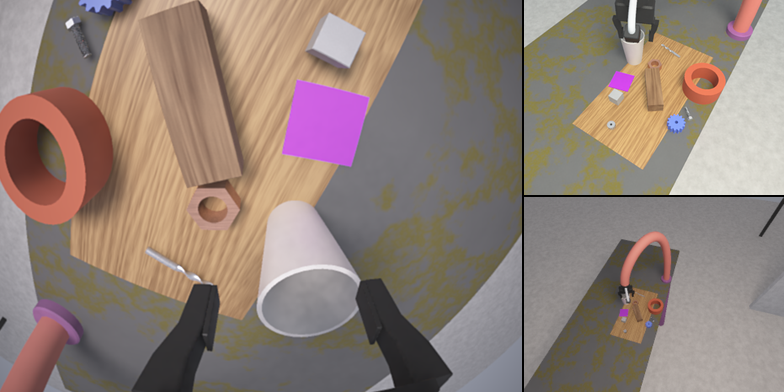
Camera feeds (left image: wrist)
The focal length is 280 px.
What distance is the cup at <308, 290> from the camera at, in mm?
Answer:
210 millimeters
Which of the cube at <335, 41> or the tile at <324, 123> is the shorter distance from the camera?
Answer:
the cube
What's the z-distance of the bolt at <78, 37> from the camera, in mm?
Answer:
164 millimeters
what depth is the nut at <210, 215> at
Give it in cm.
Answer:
23.6 centimeters
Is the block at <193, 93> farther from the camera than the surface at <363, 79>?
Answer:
no
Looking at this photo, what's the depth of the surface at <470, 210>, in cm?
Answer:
25.3 centimeters
